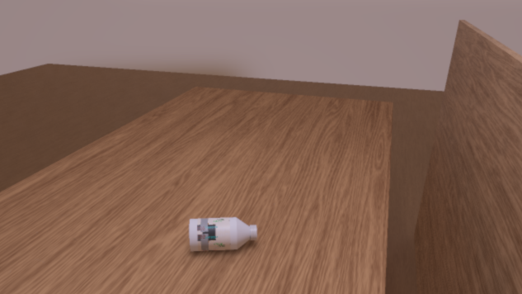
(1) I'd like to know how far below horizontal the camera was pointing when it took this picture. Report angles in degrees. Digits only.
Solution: 21
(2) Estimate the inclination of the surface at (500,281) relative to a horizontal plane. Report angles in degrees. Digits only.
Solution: 90
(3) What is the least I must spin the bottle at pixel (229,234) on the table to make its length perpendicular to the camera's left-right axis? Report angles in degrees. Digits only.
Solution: 84
